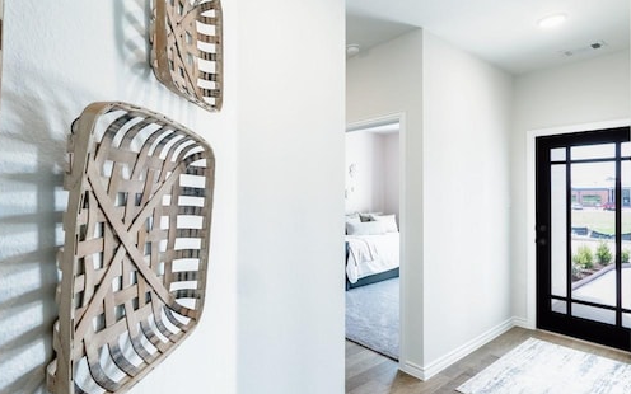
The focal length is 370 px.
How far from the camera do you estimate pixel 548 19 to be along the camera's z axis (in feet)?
9.02

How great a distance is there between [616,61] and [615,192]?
3.74 ft

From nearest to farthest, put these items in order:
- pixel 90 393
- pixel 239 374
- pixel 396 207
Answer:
pixel 90 393 < pixel 239 374 < pixel 396 207

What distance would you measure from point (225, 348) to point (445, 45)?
115 inches

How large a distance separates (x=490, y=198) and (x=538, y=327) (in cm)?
142

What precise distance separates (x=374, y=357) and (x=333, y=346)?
1.17 metres

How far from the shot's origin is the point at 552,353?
336 centimetres

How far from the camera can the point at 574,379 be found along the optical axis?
2.92 meters

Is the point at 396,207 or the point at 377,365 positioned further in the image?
the point at 396,207

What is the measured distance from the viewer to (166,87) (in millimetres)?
820

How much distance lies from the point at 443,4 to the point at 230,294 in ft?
7.69

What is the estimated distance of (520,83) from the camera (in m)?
3.98

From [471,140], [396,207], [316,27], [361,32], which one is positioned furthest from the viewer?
[396,207]

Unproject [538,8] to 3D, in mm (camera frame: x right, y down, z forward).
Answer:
(1491, -1273, 2596)

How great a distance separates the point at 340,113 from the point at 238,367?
147 centimetres

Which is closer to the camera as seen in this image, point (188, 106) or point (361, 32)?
point (188, 106)

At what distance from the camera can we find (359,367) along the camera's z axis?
2957 mm

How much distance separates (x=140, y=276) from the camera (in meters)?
0.72

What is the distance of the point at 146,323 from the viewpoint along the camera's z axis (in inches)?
30.2

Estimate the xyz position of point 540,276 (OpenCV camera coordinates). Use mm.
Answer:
(2244, 800, 3927)

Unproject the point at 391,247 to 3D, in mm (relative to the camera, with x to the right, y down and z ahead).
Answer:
(1129, 763, 5743)

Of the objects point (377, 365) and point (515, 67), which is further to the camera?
point (515, 67)

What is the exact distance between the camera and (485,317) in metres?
3.59
